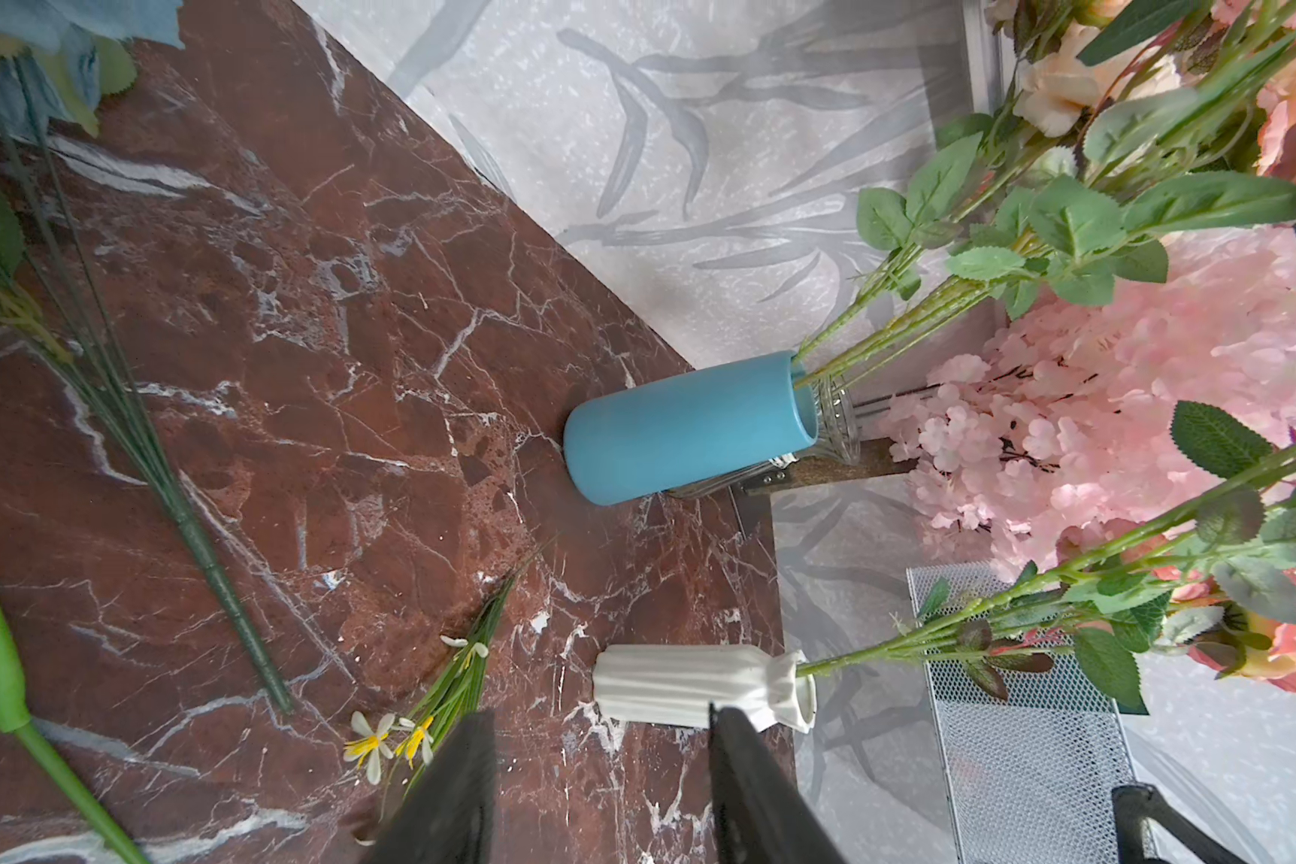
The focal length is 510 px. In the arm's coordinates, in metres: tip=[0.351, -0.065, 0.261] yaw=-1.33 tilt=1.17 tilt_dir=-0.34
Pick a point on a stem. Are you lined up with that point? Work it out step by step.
Stem: at (32, 741)
Going straight down, the gripper lands at: (186, 707)
Error right in the picture: about -0.049 m
Error up in the picture: about -0.010 m
Picture right, in the arm's axes = (cos(yaw), sin(yaw)) = (cos(-1.33), sin(-1.33)) = (0.238, -0.971)
Picture up, in the arm's axes = (-sin(yaw), cos(yaw)) = (0.971, 0.238)
Move = error right * picture right + error up * picture up = -0.049 * (0.238, -0.971) + (-0.010) * (0.971, 0.238) = (-0.021, 0.045) m
Target = tip + move = (0.351, -0.065) + (-0.021, 0.045) = (0.330, -0.020) m
Distance to move = sqrt((-0.021)^2 + 0.045^2) = 0.050 m
Lined up (within 0.02 m)? 0.050 >= 0.02, so no
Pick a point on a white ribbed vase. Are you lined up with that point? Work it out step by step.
White ribbed vase: at (659, 684)
Going straight down, the gripper lands at: (186, 707)
Error right in the picture: about 0.285 m
Error up in the picture: about 0.008 m
Picture right, in the arm's axes = (cos(yaw), sin(yaw)) = (cos(-1.33), sin(-1.33)) = (0.238, -0.971)
Picture up, in the arm's axes = (-sin(yaw), cos(yaw)) = (0.971, 0.238)
Move = error right * picture right + error up * picture up = 0.285 * (0.238, -0.971) + 0.008 * (0.971, 0.238) = (0.076, -0.275) m
Target = tip + move = (0.351, -0.065) + (0.076, -0.275) = (0.427, -0.340) m
Distance to move = sqrt(0.076^2 + (-0.275)^2) = 0.285 m
Lined up (within 0.02 m)? 0.285 >= 0.02, so no
